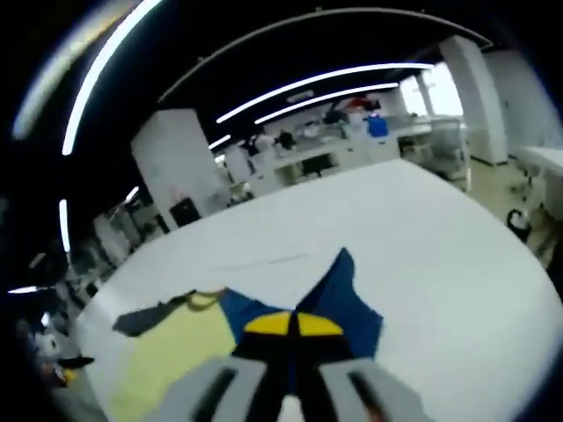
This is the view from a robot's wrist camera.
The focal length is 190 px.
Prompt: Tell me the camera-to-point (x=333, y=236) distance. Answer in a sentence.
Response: The range from the camera to point (x=333, y=236) is 0.43 m.

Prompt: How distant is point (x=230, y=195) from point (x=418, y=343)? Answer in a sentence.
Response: Measured point to point, point (x=418, y=343) and point (x=230, y=195) are 3.19 m apart.

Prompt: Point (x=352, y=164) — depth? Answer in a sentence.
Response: Point (x=352, y=164) is at a depth of 2.06 m.

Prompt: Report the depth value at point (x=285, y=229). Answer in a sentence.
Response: The distance between the lens and point (x=285, y=229) is 0.55 m.

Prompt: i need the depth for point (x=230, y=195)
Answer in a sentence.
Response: Point (x=230, y=195) sits 3.03 m from the camera.

